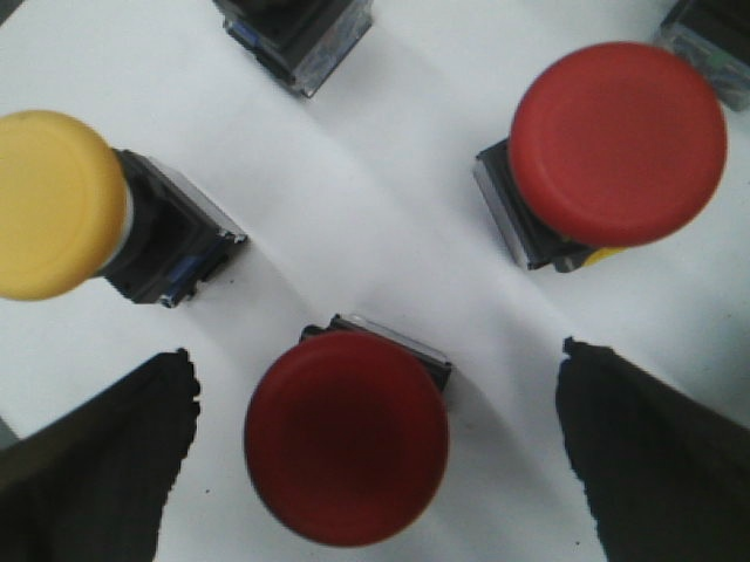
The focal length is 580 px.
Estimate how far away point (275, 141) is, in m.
0.187
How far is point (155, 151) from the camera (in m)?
0.191
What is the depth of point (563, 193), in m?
0.105
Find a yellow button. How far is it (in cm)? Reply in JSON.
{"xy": [63, 192], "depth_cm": 11.3}
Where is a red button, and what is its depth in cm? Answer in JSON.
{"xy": [618, 134], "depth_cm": 10.5}
